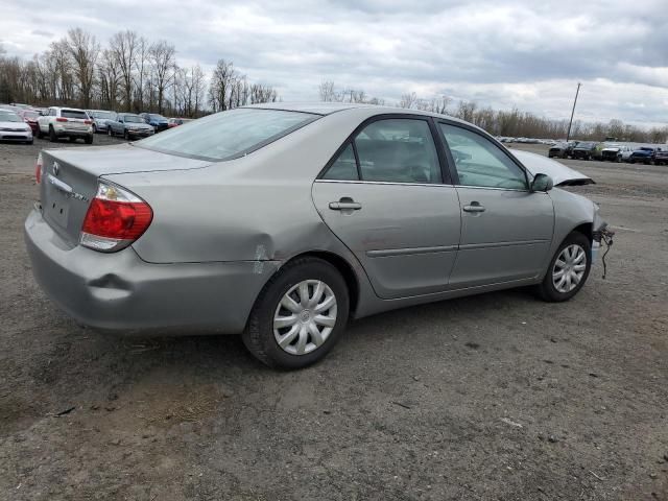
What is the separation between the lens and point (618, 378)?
362 cm

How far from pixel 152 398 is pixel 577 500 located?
83.5 inches

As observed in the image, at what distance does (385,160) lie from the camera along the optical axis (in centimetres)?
364

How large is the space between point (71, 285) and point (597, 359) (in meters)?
3.40

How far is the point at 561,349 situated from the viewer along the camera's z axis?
4043 mm

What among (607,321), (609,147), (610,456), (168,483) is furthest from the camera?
(609,147)

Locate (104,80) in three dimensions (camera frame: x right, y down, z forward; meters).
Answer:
(-32.64, -24.17, 79.25)

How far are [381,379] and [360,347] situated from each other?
483 millimetres

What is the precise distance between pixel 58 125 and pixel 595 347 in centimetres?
2527

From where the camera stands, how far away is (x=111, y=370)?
3.23 metres

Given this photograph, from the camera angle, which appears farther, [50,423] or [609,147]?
[609,147]

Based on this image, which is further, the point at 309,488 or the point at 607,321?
the point at 607,321

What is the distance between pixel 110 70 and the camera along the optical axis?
79875 mm

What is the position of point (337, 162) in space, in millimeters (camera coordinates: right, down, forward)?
(22, -535, 3377)

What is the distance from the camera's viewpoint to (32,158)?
673 inches

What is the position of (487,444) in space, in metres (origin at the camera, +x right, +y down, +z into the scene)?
(0.76, 0.96, 2.76)

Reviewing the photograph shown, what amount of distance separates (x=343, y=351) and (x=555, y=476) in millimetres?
1570

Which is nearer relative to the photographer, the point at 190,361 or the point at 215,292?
the point at 215,292

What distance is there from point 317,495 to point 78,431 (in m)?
1.20

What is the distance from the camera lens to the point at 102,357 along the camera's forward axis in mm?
3369

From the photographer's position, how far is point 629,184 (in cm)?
2331

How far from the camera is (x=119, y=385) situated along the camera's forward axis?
3.07m

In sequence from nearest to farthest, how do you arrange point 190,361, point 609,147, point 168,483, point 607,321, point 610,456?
1. point 168,483
2. point 610,456
3. point 190,361
4. point 607,321
5. point 609,147
